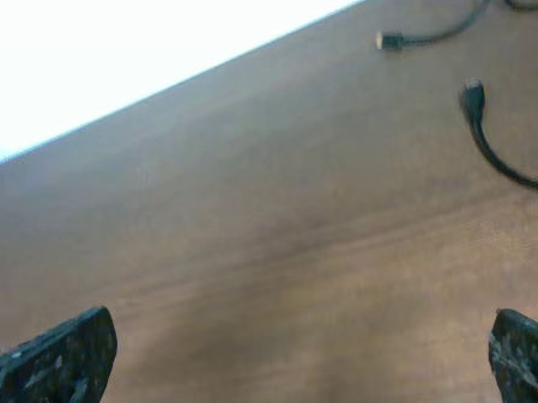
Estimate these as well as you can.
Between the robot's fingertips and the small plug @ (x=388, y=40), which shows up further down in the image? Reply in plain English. In the image, the robot's fingertips appear further down.
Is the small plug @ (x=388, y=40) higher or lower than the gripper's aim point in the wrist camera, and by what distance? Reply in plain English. To bring the jaws onto the small plug @ (x=388, y=40) vertically in the wrist view, the gripper should travel 4.1 centimetres up.
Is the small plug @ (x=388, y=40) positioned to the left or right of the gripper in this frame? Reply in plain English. The lateral correction needed for the small plug @ (x=388, y=40) is to the right.
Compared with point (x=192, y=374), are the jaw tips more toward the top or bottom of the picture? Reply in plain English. The jaw tips are closer to the top edge than point (x=192, y=374).
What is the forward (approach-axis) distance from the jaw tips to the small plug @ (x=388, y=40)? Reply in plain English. The small plug @ (x=388, y=40) lies ahead of the gripper tips, along the gripper axis, by 39.0 centimetres.
